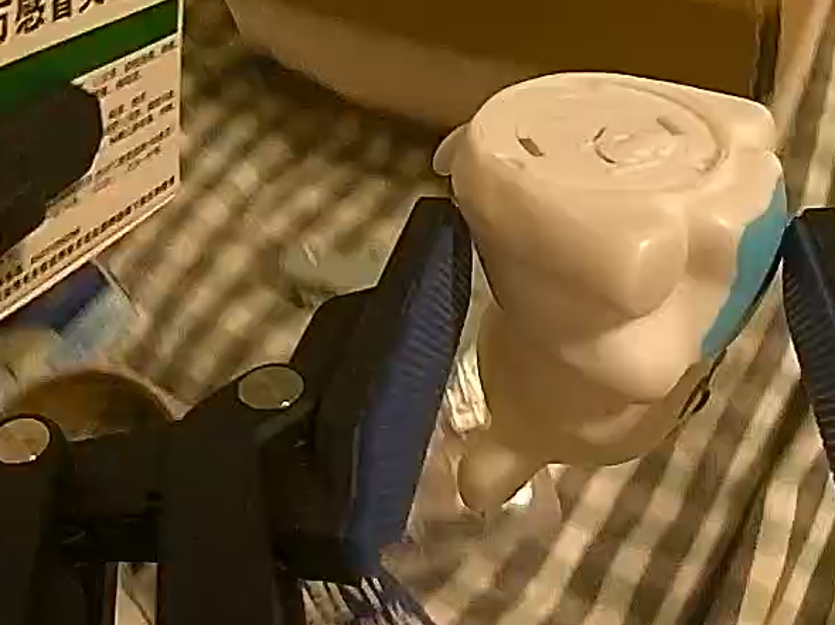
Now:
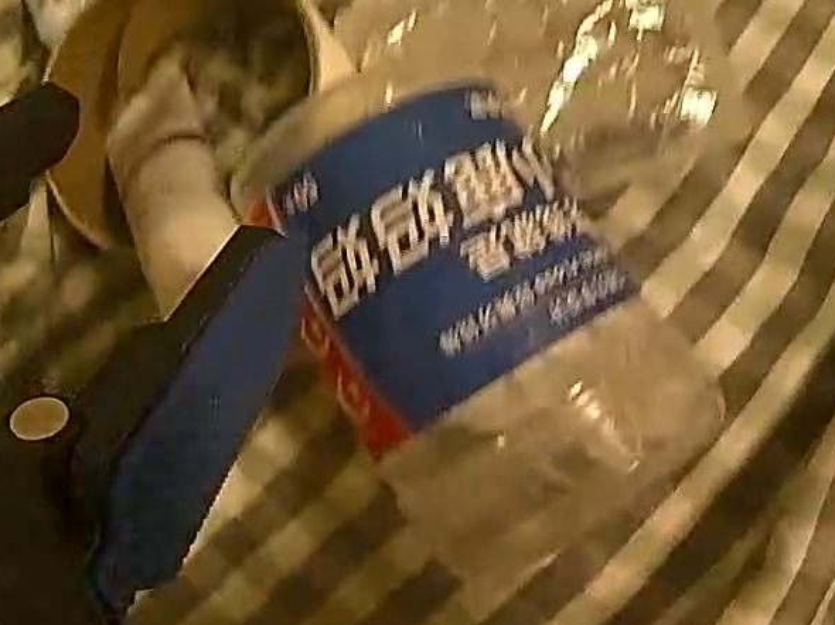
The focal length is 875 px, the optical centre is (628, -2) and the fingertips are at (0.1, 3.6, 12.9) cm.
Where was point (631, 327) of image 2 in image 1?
out of view
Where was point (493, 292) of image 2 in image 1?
out of view
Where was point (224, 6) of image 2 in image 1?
[117, 405]
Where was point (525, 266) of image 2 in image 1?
out of view
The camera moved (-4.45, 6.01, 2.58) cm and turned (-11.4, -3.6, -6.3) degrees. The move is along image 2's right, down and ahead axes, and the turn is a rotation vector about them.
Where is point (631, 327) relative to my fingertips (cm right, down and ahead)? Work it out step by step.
Same point in image 1: out of view, so can't triangulate
Depth by eye ≈ 14.1 cm
Right of the camera ≈ 0.1 cm
Down from the camera ≈ 5.6 cm
Offset = (right, down, depth) − fingertips = (0.1, 5.6, 14.1) − (0.1, 3.6, 12.9) = (0.0, 2.0, 1.2) cm
Would closing now pinch that exact spot? no
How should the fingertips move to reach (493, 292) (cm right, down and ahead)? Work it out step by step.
Same point in image 1: out of view, so can't triangulate
Depth by eye ≈ 13.3 cm
Right of the camera ≈ -2.2 cm
Down from the camera ≈ 4.7 cm
Offset = (right, down, depth) − fingertips = (-2.2, 4.7, 13.3) − (0.1, 3.6, 12.9) = (-2.3, 1.1, 0.4) cm
Would closing now pinch that exact spot? maybe
